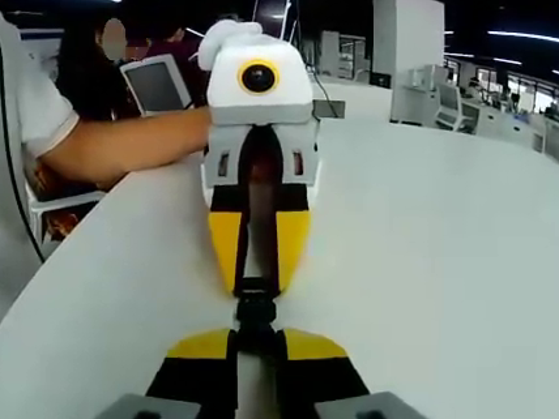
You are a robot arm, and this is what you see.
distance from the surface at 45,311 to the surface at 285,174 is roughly 0.185 meters
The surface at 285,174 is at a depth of 0.179 meters.
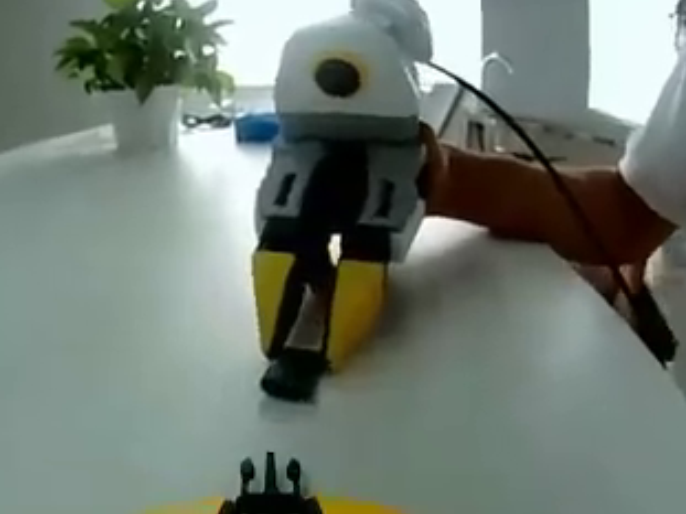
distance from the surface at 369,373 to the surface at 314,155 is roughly 0.120 meters
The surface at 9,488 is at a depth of 0.110 meters.
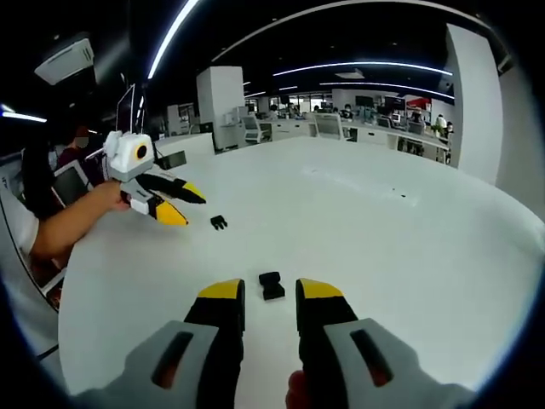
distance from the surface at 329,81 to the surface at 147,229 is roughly 5.676 meters
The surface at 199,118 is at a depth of 4.511 meters.
